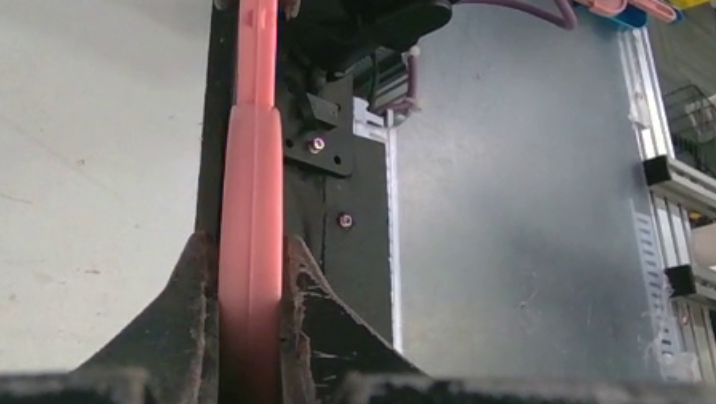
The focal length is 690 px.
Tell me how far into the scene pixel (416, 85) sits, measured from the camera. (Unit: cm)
Pixel (416, 85) sits about 54.5 centimeters away.
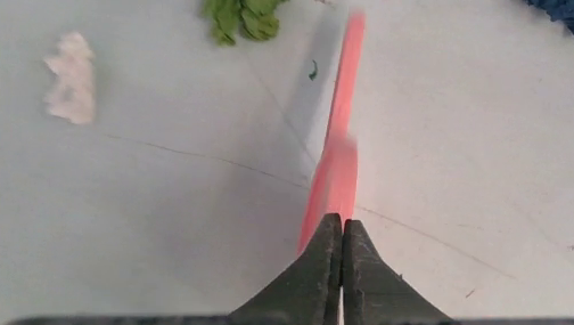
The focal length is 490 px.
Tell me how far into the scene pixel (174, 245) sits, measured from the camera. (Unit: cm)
Pixel (174, 245) sits about 30.7 centimeters away.
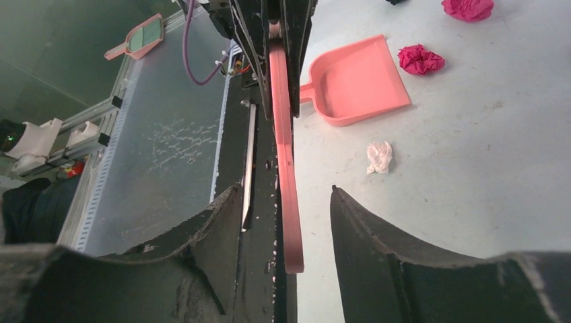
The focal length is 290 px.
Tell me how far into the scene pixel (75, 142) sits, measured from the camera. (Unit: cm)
Pixel (75, 142) sits about 80.9 centimeters away.
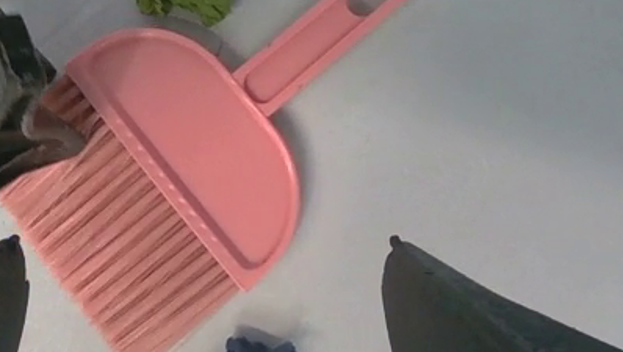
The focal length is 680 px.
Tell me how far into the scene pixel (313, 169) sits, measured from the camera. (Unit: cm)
Pixel (313, 169) sits about 28.1 centimeters away.
